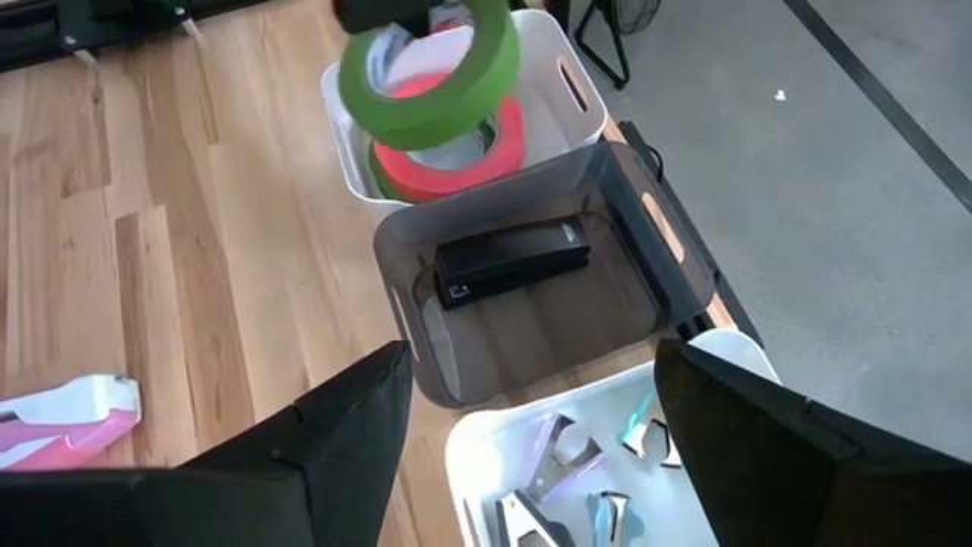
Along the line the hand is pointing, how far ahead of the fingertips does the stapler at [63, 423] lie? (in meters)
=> ~0.176 meters.
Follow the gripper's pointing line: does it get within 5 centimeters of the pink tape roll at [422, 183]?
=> No.
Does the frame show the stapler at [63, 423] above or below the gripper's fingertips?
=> Below.
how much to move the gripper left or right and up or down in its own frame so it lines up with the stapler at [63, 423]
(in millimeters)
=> Left: 304 millimeters, down: 154 millimeters.
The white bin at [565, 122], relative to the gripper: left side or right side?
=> Right.
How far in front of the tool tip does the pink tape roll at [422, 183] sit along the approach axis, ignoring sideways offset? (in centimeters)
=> ~27.7 centimeters.
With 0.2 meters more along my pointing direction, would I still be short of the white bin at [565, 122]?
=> Yes.
